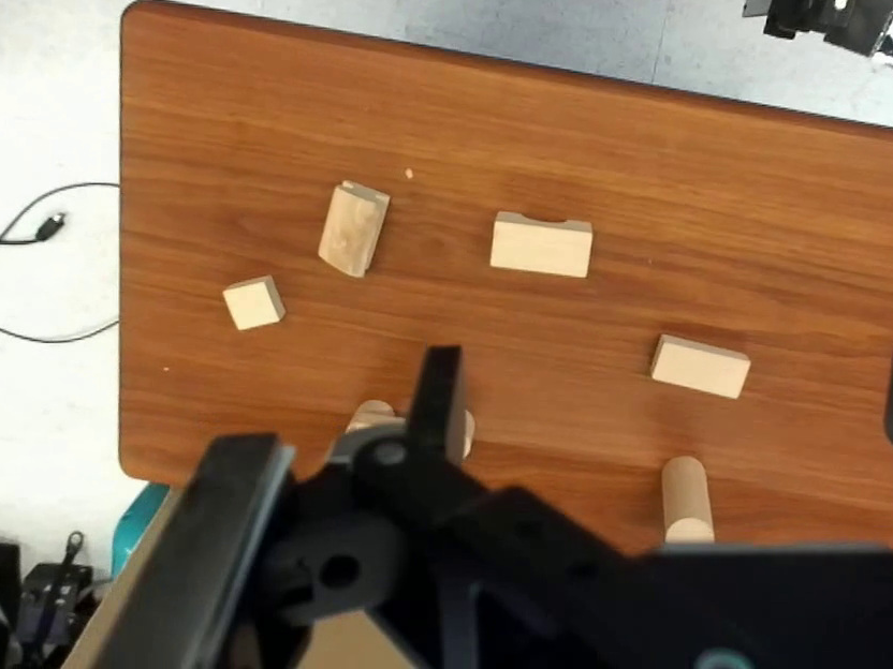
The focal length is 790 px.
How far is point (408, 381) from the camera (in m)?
0.556
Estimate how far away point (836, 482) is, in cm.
56.3
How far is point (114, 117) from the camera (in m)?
1.261
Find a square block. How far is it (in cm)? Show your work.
Position in the image: (253, 297)
Edges: (230, 313), (278, 294)
Apparent size = sqrt((278 - 230)**2 + (313 - 294)**2) = 52 px
Real size ~ 3.6 cm
Distance from the camera = focal length * real size / apparent size = 790 * 3.6 / 52 = 54.7 cm
